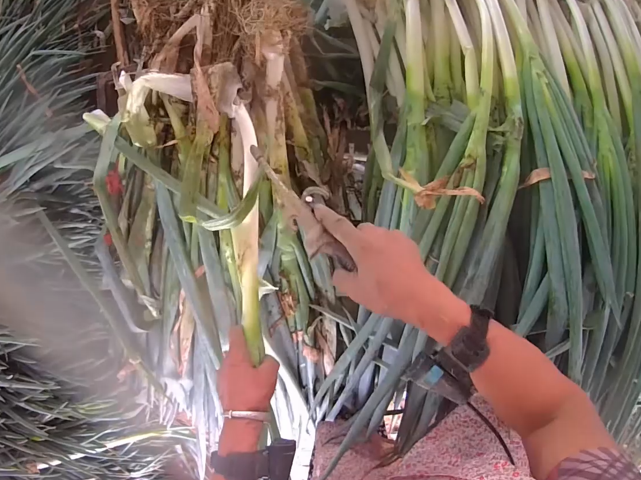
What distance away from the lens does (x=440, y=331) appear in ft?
1.019

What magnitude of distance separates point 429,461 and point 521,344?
0.803 feet

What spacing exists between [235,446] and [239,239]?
253 mm

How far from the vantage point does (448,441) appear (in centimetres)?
46.2

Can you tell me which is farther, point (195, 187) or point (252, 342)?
point (195, 187)

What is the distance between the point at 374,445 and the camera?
23.79 inches

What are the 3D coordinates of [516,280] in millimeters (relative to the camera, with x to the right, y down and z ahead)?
(313, 53, 498)

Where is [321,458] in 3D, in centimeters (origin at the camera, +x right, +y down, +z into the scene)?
(1.6, 39.3, 55.7)

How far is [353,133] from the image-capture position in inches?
34.38

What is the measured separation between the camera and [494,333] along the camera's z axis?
298 mm

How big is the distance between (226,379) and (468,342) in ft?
0.883

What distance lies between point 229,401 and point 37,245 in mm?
613

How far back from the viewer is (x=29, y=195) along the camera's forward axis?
0.625 m

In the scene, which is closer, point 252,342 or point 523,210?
point 252,342

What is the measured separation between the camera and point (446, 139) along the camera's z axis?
50.5 cm

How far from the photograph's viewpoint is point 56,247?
63.3 centimetres

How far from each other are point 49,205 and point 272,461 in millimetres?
771

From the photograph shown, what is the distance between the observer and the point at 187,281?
0.536 metres

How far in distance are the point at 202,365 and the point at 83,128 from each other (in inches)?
21.89

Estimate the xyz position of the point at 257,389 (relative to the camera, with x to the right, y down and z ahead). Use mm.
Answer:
(-68, 167, 368)
